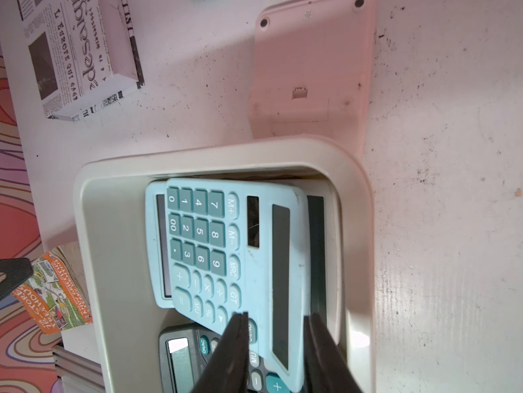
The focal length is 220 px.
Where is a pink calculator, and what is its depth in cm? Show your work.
Pixel: (312, 69)
Endpoints: (252, 69), (370, 78)
Size in the image = √((370 − 252)² + (78 − 69)²) = 118 px
Actual size ≈ 12.0 cm
Depth = focal length × actual size / size in the image = 220 × 12.0 / 118 = 22.4 cm
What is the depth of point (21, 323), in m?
0.50
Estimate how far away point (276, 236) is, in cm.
14.2
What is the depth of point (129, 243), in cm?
20.1
